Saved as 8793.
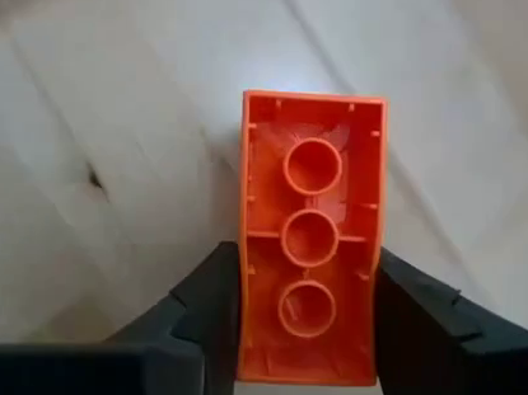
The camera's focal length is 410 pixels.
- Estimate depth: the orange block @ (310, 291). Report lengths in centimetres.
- About 9.3 centimetres
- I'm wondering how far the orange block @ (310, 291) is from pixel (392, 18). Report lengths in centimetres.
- About 8.5 centimetres
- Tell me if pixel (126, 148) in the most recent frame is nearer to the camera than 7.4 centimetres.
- No
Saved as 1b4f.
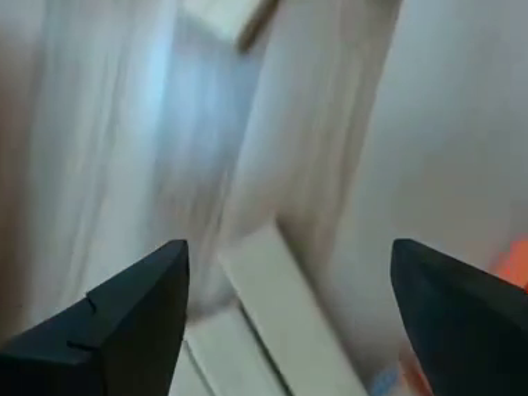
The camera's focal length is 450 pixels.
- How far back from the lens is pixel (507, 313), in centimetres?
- About 7.0 centimetres
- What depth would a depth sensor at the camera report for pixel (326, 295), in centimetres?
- About 17.8 centimetres
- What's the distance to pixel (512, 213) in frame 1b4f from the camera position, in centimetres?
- About 16.9 centimetres
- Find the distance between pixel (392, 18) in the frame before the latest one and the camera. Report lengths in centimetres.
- About 12.3 centimetres
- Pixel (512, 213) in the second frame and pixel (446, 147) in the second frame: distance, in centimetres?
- About 3.5 centimetres
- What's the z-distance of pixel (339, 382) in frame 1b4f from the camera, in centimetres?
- About 18.0 centimetres
